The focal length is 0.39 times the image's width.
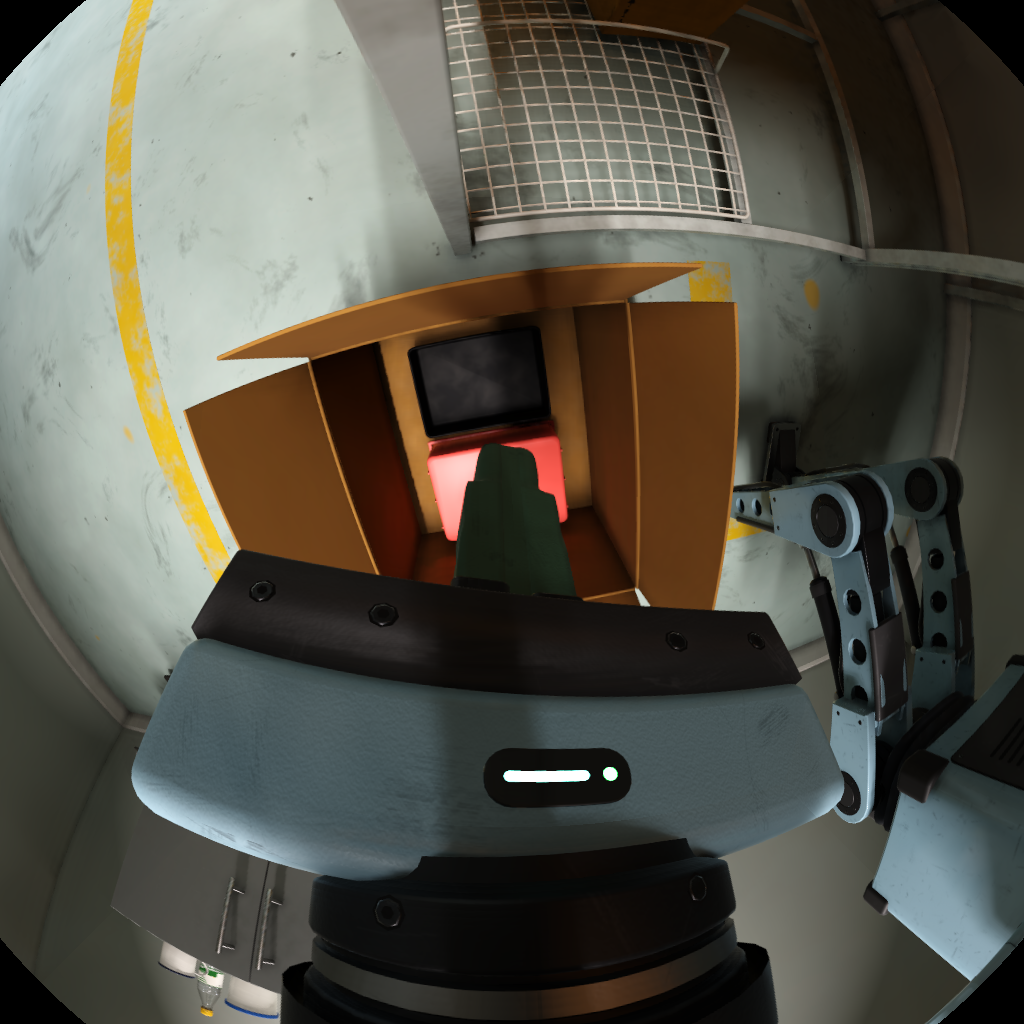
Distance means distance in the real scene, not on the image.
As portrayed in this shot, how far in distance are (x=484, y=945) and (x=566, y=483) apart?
0.794 m

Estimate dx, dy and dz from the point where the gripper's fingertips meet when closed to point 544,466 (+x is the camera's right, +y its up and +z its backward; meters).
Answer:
(0.059, 0.062, -0.534)

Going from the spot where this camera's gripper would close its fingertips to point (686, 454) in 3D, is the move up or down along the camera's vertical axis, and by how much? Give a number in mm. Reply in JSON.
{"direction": "up", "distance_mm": 40}

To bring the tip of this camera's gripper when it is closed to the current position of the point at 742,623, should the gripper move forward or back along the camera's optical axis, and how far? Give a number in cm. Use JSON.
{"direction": "back", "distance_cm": 7.9}

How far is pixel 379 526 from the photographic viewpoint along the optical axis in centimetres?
57.0

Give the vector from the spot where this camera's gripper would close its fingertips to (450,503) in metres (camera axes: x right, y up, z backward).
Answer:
(-0.106, -0.002, -0.553)

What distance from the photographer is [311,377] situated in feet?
1.313

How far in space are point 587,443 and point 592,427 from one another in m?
0.071

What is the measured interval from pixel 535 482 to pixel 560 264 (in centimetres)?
64.3

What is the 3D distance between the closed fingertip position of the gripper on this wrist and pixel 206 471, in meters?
0.275

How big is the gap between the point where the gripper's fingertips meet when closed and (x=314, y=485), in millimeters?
337

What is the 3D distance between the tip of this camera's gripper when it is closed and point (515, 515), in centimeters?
4.5

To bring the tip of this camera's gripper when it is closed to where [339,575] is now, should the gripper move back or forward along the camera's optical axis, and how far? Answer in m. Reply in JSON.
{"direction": "back", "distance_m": 0.090}

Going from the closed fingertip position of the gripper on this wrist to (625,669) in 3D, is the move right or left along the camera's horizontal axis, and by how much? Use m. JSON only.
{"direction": "right", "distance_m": 0.021}

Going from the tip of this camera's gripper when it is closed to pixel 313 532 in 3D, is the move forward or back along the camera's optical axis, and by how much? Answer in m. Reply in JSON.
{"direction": "forward", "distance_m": 0.253}

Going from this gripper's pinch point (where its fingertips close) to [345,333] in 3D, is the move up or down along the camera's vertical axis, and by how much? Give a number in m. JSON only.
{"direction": "up", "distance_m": 0.138}

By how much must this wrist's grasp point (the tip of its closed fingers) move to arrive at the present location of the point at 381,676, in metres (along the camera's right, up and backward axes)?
(-0.015, -0.039, 0.102)

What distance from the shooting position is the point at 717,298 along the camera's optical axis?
640mm

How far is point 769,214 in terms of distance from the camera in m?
0.548

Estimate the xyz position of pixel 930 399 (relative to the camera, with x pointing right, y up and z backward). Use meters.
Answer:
(1.349, 0.363, -0.748)
